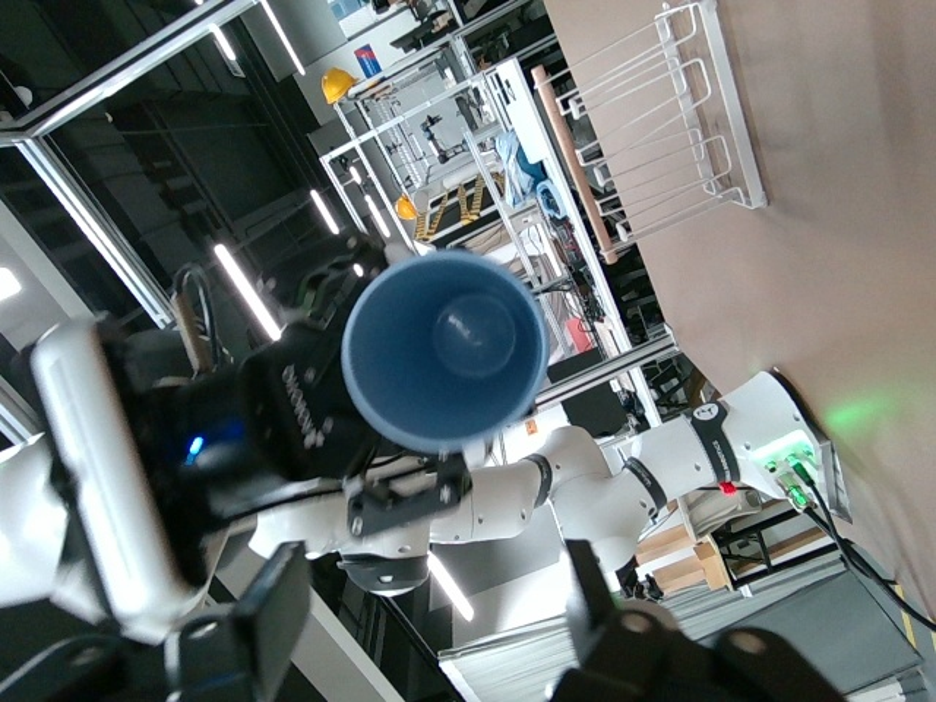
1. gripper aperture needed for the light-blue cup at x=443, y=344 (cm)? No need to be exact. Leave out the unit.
7
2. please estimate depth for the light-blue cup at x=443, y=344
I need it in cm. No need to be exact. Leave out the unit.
23
